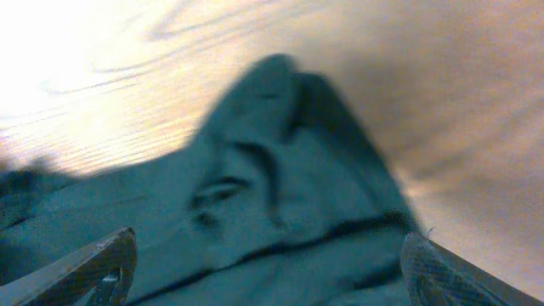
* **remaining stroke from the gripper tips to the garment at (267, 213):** 12 cm
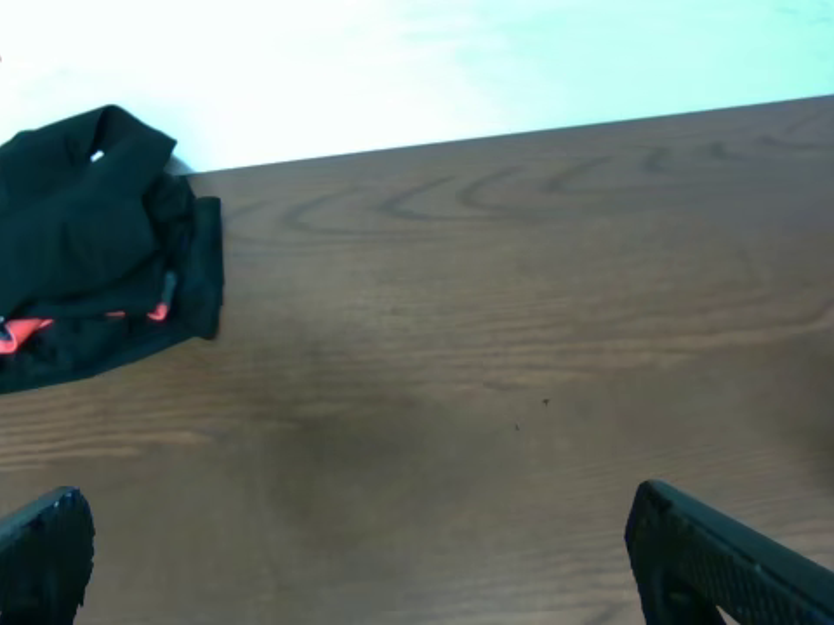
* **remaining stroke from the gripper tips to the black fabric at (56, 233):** 35 cm
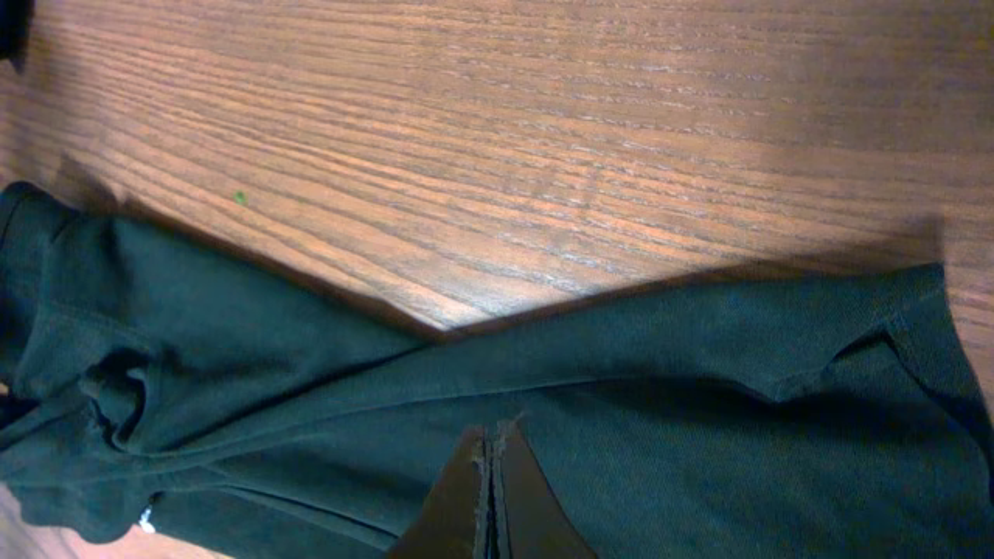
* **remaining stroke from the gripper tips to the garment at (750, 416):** 9 cm
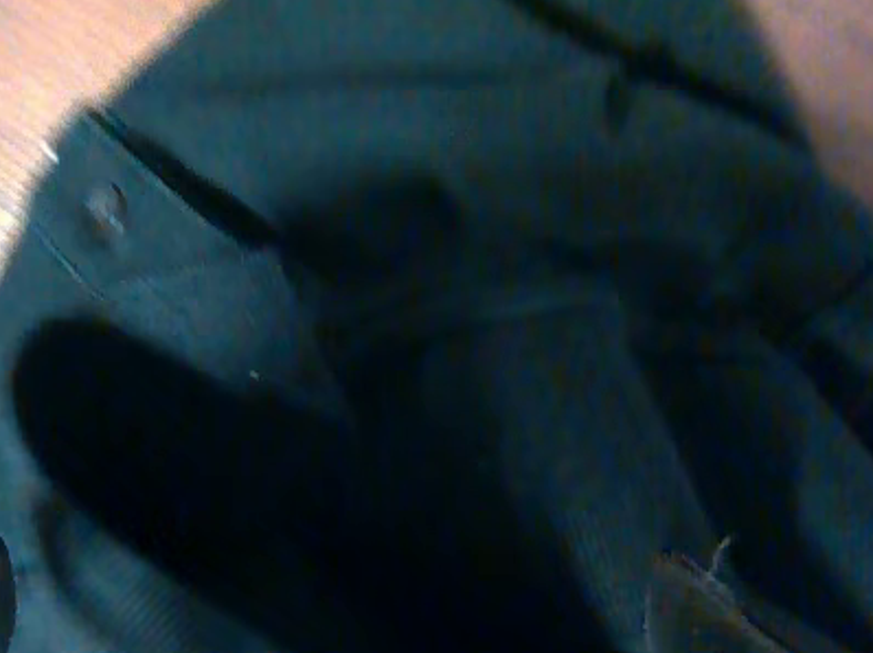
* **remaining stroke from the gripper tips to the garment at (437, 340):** 4 cm
